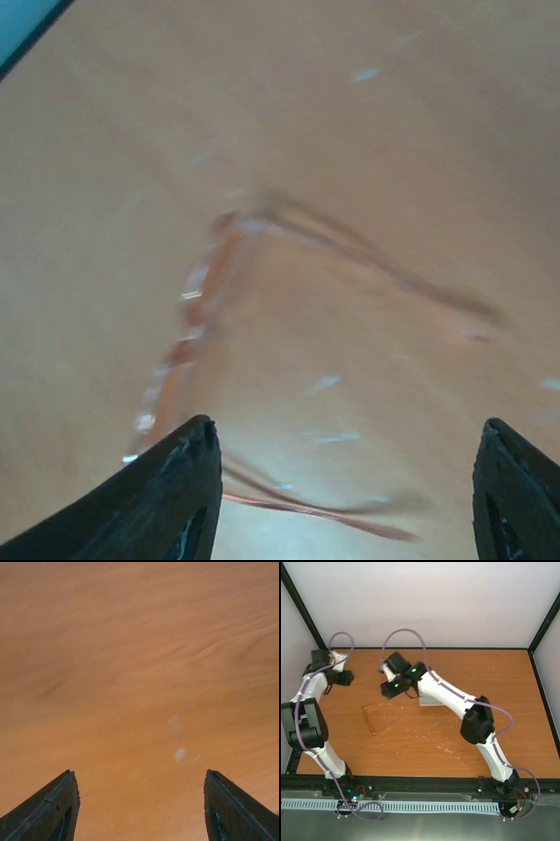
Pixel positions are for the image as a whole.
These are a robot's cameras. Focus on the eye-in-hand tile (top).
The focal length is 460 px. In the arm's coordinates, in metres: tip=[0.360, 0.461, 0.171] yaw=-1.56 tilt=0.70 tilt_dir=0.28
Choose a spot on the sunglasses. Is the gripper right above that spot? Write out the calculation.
Sunglasses: pixel (190, 306)
Where the gripper would land: (412, 390)
Offset right in the image ≈ -0.134 m
Offset up in the image ≈ 0.050 m
Image right, in the arm's axes = (cos(yaw), sin(yaw)) = (cos(-1.56), sin(-1.56)) = (0.011, -1.000)
Image up, in the arm's axes = (-sin(yaw), cos(yaw)) = (1.000, 0.011)
Move = offset right * image right + offset up * image up = -0.134 * (0.011, -1.000) + 0.050 * (1.000, 0.011) = (0.049, 0.135) m
Goal = tip + move = (0.360, 0.461) + (0.049, 0.135) = (0.409, 0.596) m
Distance to move = sqrt(0.049^2 + 0.135^2) = 0.144 m
Lined up (within 0.02 m)? 0.144 >= 0.02, so no
